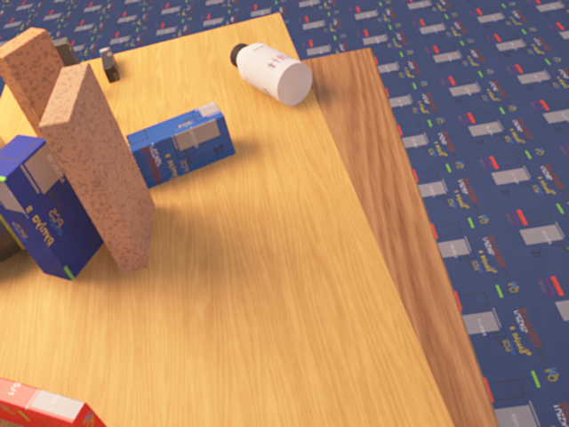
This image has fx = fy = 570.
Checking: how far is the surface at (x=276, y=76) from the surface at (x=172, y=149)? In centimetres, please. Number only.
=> 14.1
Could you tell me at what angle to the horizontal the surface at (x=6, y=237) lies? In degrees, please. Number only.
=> 83
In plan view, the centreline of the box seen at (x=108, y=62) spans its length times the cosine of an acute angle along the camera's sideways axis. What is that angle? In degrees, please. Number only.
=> 72
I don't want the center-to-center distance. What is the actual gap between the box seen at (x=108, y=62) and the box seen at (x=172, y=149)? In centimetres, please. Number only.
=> 21.3
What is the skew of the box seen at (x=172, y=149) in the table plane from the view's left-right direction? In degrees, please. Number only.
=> 23
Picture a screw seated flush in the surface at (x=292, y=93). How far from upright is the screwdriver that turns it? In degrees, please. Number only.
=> 90
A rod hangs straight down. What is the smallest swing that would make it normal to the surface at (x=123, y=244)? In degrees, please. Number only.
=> 90
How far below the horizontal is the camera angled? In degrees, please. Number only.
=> 43
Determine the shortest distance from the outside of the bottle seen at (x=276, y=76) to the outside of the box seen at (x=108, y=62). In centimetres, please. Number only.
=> 16.3
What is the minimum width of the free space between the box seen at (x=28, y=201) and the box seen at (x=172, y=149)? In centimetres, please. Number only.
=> 7.1
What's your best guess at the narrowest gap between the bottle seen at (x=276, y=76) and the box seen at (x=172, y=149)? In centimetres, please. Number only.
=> 6.8
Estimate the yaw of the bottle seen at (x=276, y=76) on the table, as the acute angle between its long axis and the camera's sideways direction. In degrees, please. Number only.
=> 52
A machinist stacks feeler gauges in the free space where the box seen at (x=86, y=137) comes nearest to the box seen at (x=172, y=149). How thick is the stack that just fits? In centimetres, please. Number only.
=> 2.6
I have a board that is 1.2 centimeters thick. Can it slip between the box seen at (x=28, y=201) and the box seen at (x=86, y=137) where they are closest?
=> Yes
